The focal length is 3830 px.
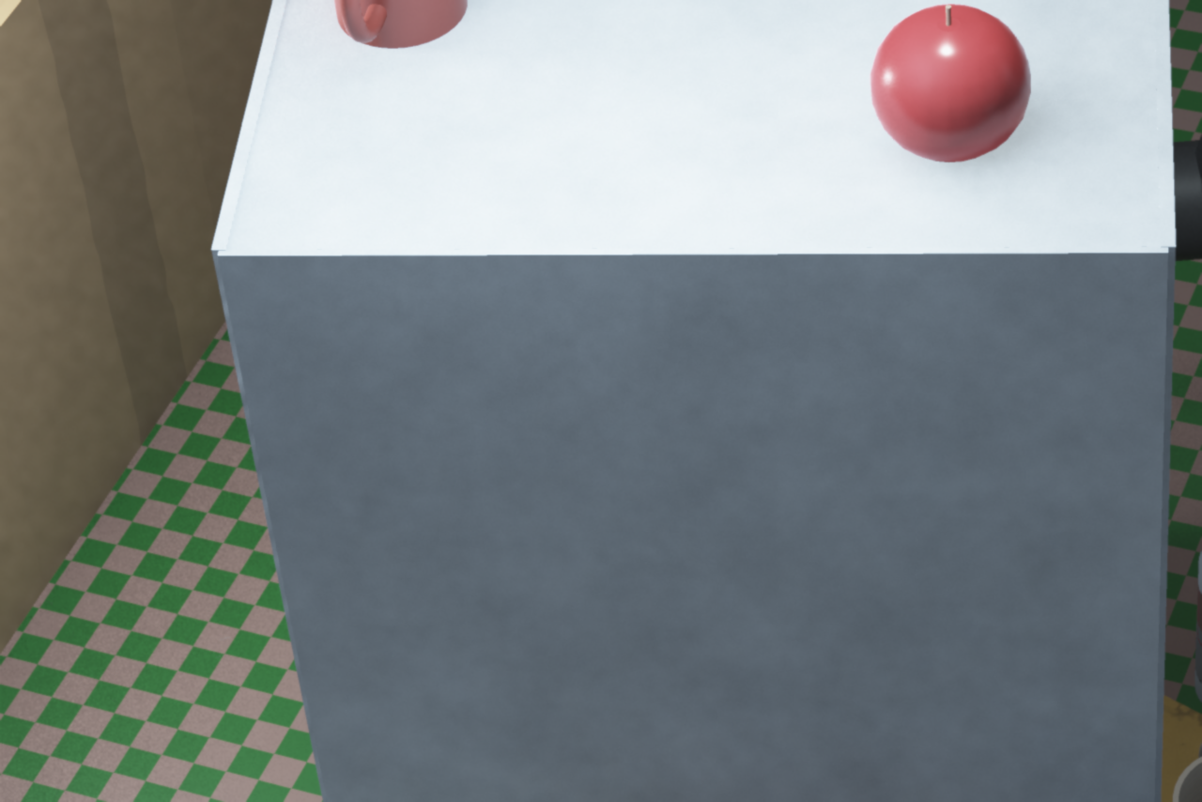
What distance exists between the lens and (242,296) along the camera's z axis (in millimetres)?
1786

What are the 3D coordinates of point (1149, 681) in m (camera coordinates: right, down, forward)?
(0.274, 0.140, 1.911)

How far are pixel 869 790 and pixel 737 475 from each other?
0.772ft

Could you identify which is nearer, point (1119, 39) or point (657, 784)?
point (1119, 39)

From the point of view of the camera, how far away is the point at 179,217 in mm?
2427

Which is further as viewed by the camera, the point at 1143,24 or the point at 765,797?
the point at 765,797

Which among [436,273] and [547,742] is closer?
[436,273]

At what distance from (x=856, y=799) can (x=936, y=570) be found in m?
0.18

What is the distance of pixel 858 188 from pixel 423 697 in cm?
38.4

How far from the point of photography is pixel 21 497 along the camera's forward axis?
2.30 m

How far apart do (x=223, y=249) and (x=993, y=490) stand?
38.4 cm

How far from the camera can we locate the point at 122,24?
2.30 metres

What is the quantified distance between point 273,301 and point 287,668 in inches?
21.44

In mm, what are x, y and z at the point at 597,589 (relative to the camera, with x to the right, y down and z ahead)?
(-2, 94, 1901)

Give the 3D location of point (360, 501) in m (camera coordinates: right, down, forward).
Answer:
(-0.118, 0.049, 1.873)

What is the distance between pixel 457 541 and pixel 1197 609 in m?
0.50

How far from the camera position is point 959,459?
1.82 meters

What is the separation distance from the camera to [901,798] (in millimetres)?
1989

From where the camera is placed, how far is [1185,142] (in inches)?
88.09

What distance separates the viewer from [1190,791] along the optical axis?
6.732 ft

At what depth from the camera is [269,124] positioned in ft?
6.03
